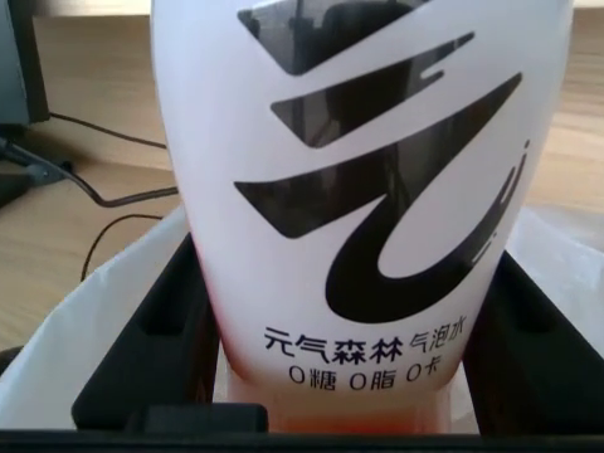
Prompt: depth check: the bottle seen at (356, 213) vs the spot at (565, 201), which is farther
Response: Of the pair the bottle seen at (356, 213) and the spot at (565, 201), the one farther out is the spot at (565, 201).

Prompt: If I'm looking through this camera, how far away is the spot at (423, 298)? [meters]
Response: Measured from the camera, the spot at (423, 298) is 0.070 m away.

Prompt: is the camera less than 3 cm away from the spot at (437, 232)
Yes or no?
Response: No

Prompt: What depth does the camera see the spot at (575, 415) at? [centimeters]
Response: Measured from the camera, the spot at (575, 415) is 6.4 cm away.

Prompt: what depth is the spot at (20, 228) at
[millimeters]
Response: The distance from the camera to the spot at (20, 228) is 348 mm.

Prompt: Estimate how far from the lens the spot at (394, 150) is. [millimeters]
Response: The estimated depth of the spot at (394, 150) from the camera is 56 mm.

